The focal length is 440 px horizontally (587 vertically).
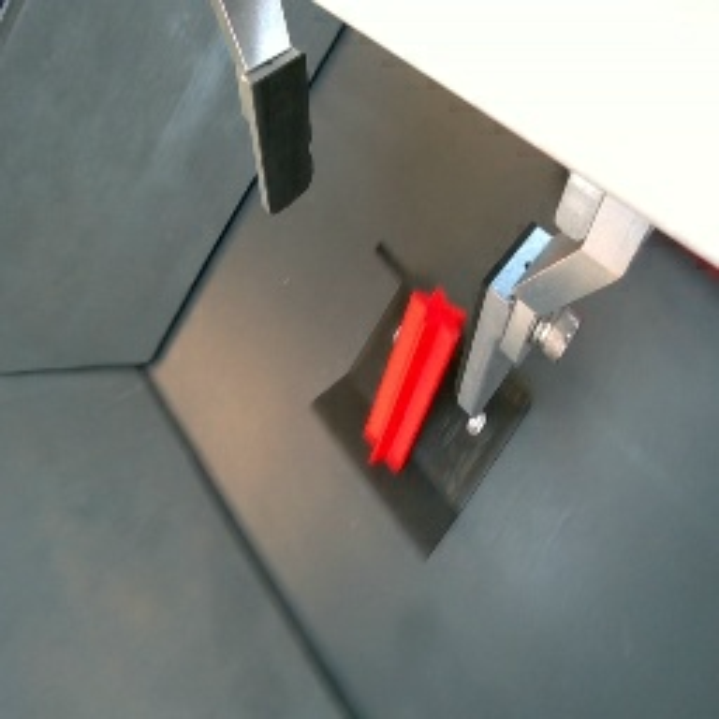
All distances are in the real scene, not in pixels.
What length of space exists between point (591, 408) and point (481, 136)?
17.5 cm

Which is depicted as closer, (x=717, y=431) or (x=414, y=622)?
(x=717, y=431)

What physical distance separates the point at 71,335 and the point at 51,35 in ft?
0.64

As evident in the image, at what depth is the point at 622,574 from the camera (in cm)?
28.3

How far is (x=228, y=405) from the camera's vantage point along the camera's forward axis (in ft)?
1.35

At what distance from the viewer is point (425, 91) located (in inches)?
14.35

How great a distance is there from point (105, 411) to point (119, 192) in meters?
0.16

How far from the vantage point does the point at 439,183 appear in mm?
353

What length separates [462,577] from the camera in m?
0.32

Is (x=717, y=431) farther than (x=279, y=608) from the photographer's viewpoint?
No

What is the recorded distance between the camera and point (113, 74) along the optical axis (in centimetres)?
36.9

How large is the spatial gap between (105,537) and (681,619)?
0.42 m

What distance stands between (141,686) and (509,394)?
1.017 ft

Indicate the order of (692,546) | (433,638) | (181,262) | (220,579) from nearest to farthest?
(692,546) → (433,638) → (220,579) → (181,262)

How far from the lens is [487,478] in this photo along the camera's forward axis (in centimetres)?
31.9

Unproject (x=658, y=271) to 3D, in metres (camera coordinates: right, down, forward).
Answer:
(0.206, -0.044, 0.291)

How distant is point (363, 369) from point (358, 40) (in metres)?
0.23

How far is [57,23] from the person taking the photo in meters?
0.35

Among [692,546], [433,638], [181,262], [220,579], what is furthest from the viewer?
[181,262]

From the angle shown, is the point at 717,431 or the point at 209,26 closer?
the point at 717,431

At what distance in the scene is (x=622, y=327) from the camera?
0.30m

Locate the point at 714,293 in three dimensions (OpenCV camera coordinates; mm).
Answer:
(233, -32, 278)

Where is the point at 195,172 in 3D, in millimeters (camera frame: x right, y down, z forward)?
(-144, -129, 403)
